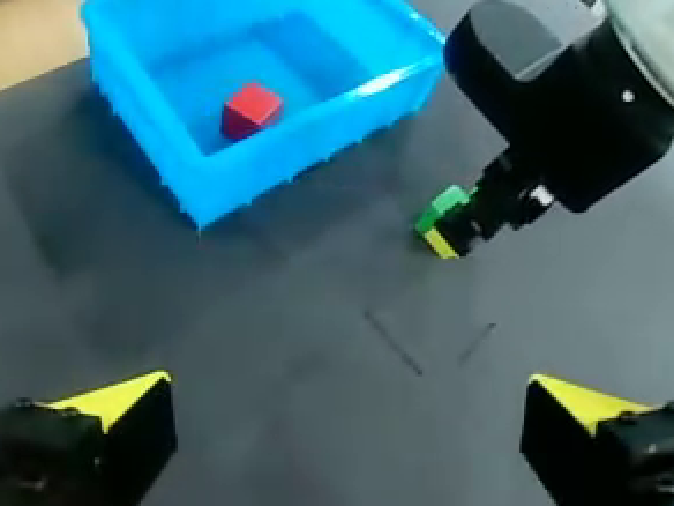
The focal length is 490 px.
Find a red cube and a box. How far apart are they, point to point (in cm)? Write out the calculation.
Red cube: pixel (252, 109), depth ~ 31.0 cm
Box: pixel (259, 65), depth ~ 37.6 cm
Gap across the image ~ 5.0 cm
Depth gap = 37.6 - 31.0 = 6.6 cm
Total distance = sqrt(gap across the image**2 + depth gap**2) = sqrt(5.0**2 + 6.6**2) = 8.3 cm
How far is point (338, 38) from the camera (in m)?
0.425
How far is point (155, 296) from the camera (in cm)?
25.5
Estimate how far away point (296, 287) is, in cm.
28.5
